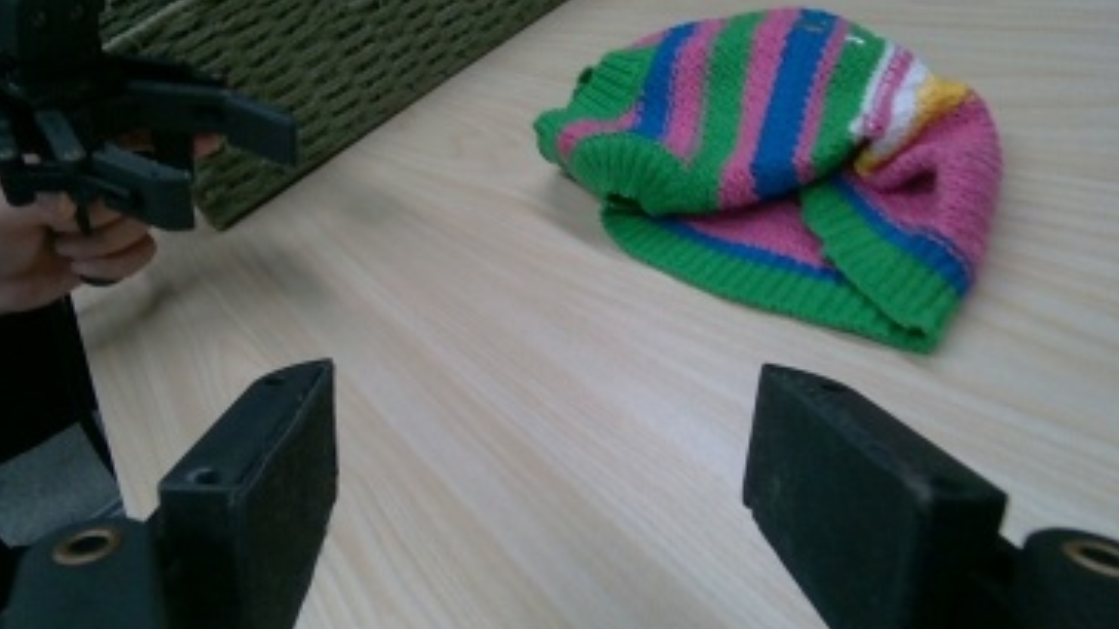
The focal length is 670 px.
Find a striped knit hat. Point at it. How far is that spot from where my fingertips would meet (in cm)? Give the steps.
Where the fingertips would meet: pixel (530, 393), depth ≈ 11.2 cm
Striped knit hat: pixel (787, 161), depth ≈ 22.6 cm
Forward = object depth − fingertip depth = 22.6 − 11.2 = 11.4 cm
Right of the fingertips ≈ 9.7 cm
Down from the fingertips ≈ -7.2 cm
Total distance = √(forward² + right² + down²) = √(11.4² + 9.7² + (-7.2)²) = 16.6 cm
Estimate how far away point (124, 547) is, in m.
0.063
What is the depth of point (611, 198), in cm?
27.6
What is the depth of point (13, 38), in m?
0.282
